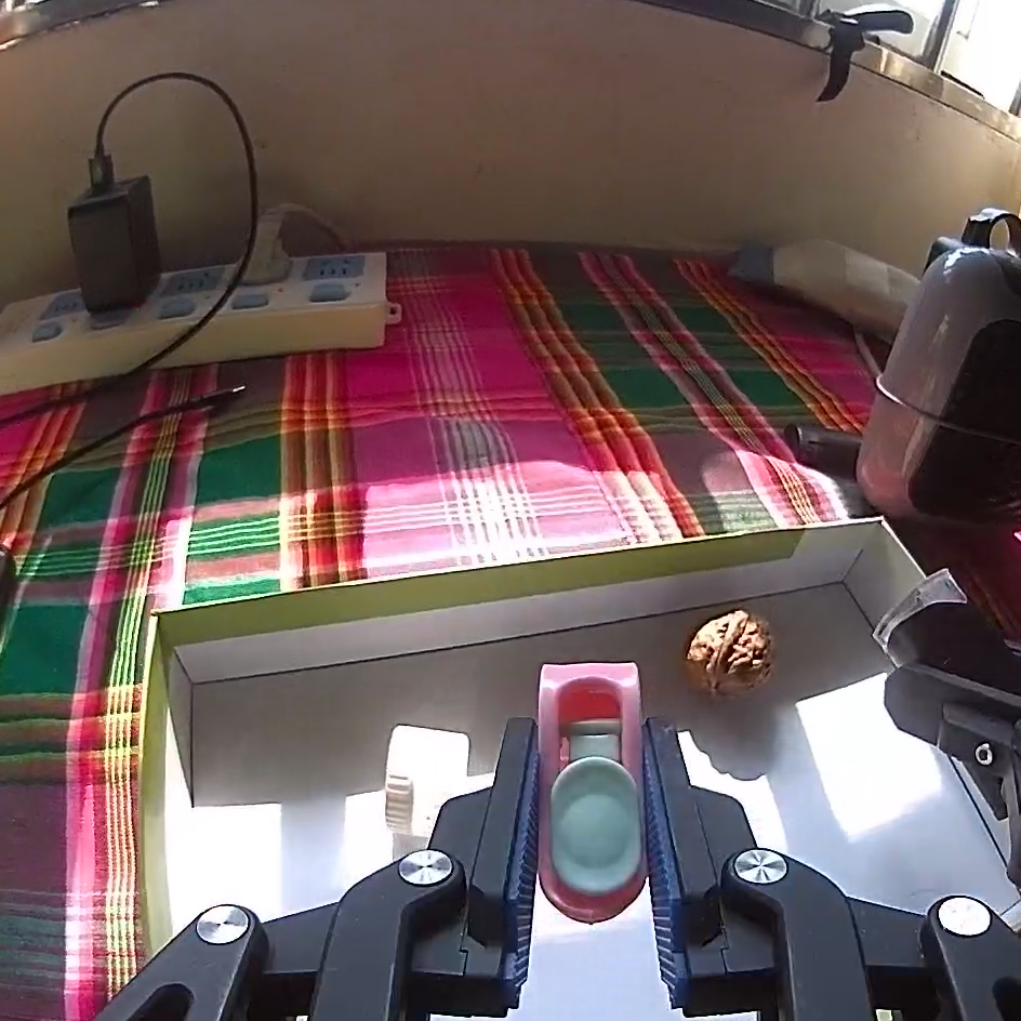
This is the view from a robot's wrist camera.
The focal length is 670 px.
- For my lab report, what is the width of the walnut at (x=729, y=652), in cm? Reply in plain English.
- To fit around the walnut at (x=729, y=652), the fingers should spread 2.6cm.
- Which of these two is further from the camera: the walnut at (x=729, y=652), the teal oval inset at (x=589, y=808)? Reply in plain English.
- In terms of distance to the camera, between the walnut at (x=729, y=652) and the teal oval inset at (x=589, y=808) the larger belongs to the walnut.
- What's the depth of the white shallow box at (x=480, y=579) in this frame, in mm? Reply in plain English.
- Seen from the camera, the white shallow box at (x=480, y=579) lies at a depth of 183mm.
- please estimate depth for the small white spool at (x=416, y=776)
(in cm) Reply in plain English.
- The small white spool at (x=416, y=776) sits 14.5cm from the camera.
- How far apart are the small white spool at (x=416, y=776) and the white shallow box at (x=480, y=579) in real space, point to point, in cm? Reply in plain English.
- The actual distance between the small white spool at (x=416, y=776) and the white shallow box at (x=480, y=579) is close to 5.9cm.
